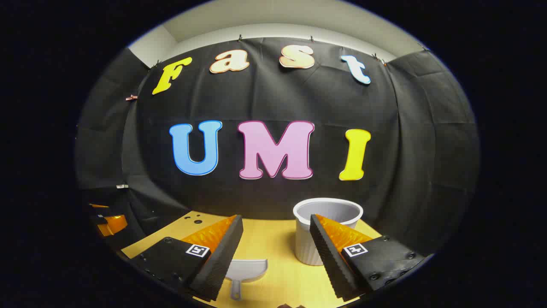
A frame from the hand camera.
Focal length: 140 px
- How far away does the bin at <304, 242> sit from the point where this was shot (mm)? Roughly is fine.
= 314
- If I'm looking through this camera, how far away is the point at <249, 223> (mm)? Roughly is fine.
= 691
- the depth at the point at <201, 133> (mm)? Roughly is fine.
= 663
- What's the as-the-crow-flies distance from the point at <157, 134> to the bin at <304, 242> (mm)? Roughly is fine.
= 1033
- From where this photo was taken, how far away is the point at <166, 219> (mm)? Roughly is fine.
= 637
